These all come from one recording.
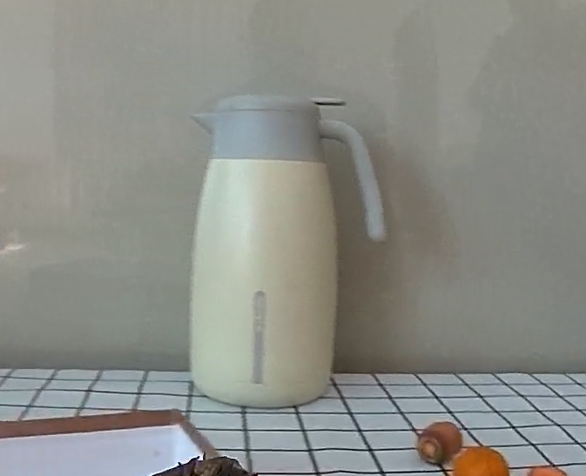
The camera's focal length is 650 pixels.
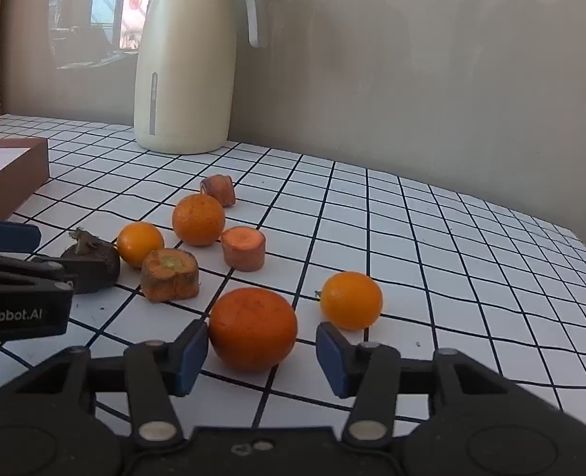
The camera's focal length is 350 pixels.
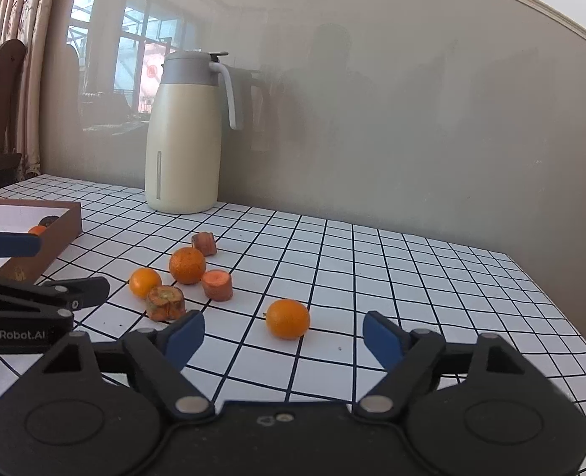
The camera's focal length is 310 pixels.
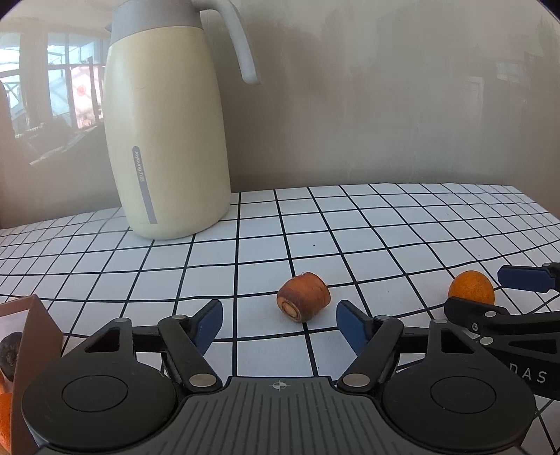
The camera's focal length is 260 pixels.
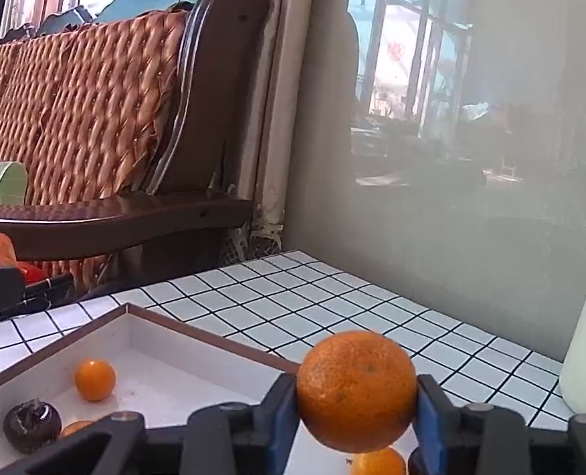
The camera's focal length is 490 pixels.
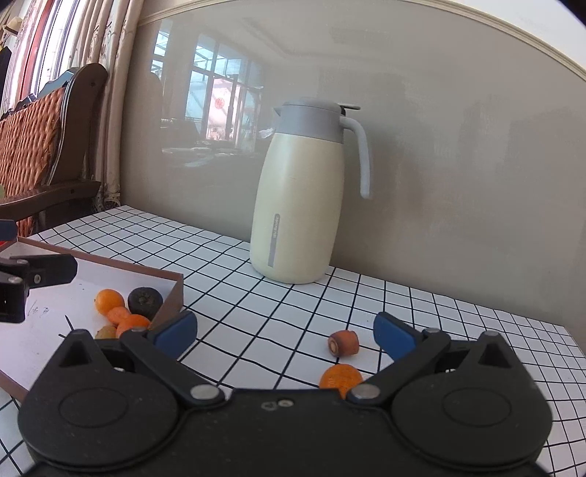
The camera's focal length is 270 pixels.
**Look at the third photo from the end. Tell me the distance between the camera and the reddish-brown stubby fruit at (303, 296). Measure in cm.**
15.9 centimetres

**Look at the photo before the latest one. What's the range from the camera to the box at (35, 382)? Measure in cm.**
33.1 centimetres

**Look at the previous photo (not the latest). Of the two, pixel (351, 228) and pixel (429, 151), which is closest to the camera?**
pixel (429, 151)

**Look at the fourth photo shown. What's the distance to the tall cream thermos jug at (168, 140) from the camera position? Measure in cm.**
20.9 centimetres

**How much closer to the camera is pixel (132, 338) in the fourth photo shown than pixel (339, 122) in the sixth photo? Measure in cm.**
27.2 centimetres

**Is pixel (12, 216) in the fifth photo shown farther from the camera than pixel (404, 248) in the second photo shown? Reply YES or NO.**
YES

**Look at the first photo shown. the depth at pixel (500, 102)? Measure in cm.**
71.3 centimetres

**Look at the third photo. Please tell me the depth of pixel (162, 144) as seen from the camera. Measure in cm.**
45.6 centimetres

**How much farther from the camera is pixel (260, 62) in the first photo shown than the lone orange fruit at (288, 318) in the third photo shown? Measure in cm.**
43.4 centimetres

